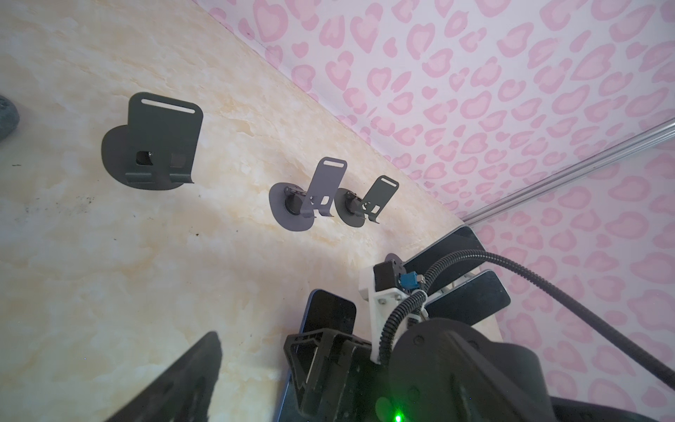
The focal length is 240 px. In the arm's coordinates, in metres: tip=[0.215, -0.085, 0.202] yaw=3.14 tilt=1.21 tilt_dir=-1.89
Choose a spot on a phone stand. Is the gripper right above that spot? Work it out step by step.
Phone stand: pixel (148, 148)
Going straight down, the gripper lands at: (189, 376)
Error right in the image ≈ -0.102 m
Error up in the image ≈ 0.167 m
Image right, in the arm's axes = (cos(yaw), sin(yaw)) = (cos(3.14), sin(3.14)) = (-1.000, 0.002)
Image up, in the arm's axes = (-sin(yaw), cos(yaw)) = (-0.002, -1.000)
Move = error right · image right + error up · image up = -0.102 · (-1.000, 0.002) + 0.167 · (-0.002, -1.000) = (0.102, -0.167) m
Target = tip + move = (0.215, -0.085) + (0.102, -0.167) = (0.317, -0.252) m
Distance to move = √(0.102² + (-0.167)²) = 0.196 m
Lined up (within 0.02 m)? 0.196 ≥ 0.02, so no
